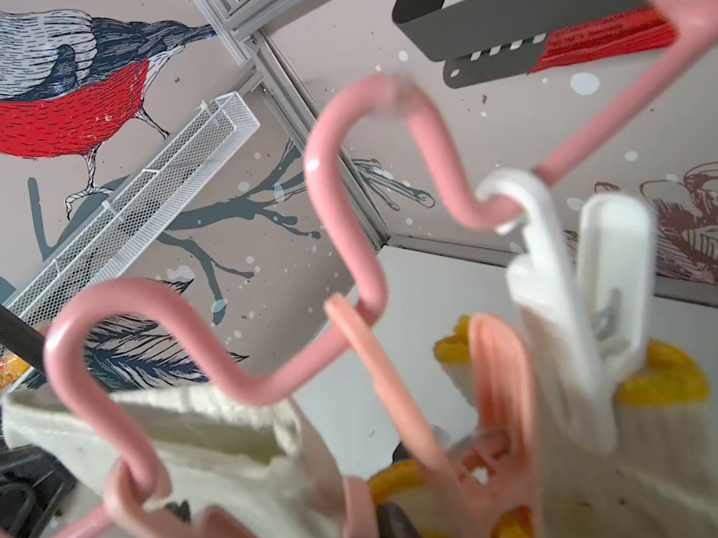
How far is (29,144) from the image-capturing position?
0.491 meters

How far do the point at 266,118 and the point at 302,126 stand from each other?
59 millimetres

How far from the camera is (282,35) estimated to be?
2.038ft

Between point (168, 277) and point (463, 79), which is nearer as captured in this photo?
point (463, 79)

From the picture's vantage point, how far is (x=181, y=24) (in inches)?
23.12

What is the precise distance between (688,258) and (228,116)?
546 mm

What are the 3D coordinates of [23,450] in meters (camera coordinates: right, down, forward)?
(-0.111, 0.056, 0.128)

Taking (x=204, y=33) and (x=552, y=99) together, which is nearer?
(x=552, y=99)

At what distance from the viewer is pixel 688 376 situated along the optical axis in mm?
134

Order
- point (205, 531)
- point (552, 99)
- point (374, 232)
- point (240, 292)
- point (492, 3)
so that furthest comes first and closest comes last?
point (374, 232)
point (240, 292)
point (552, 99)
point (492, 3)
point (205, 531)

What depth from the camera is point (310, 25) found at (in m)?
0.578

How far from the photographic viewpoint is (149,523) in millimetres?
75

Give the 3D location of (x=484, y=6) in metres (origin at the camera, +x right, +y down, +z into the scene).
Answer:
(0.061, -0.124, 0.241)

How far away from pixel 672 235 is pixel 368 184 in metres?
0.413

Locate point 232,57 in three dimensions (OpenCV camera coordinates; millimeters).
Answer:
(-193, -297, 640)

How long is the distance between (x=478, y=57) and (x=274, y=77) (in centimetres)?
44.3

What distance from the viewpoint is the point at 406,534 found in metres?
0.084

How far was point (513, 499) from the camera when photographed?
11.2cm

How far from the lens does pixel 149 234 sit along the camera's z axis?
51.6 centimetres

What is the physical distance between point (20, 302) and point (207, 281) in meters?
0.262

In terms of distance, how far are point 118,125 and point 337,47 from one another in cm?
31.1

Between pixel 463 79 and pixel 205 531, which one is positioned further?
pixel 463 79

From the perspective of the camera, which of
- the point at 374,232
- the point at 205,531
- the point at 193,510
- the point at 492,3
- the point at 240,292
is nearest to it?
the point at 205,531
